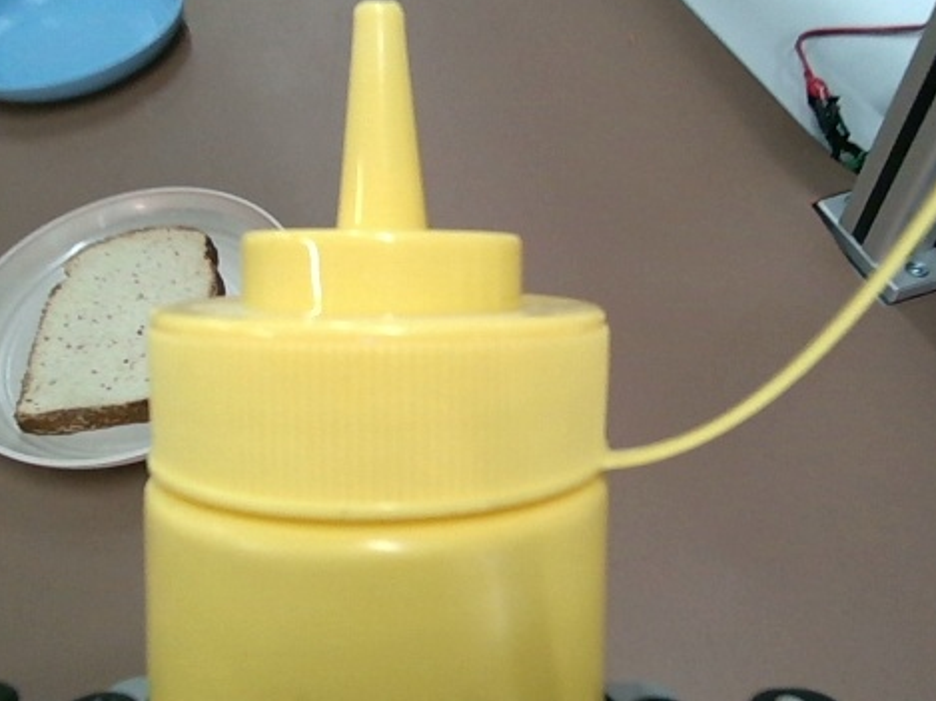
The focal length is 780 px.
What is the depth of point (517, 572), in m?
0.086
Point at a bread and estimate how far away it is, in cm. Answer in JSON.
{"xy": [84, 382], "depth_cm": 40.9}
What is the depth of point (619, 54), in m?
0.586
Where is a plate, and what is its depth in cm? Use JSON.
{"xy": [66, 26], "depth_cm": 65.0}
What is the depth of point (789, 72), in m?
0.564
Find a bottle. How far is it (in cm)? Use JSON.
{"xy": [378, 492], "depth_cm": 8.0}
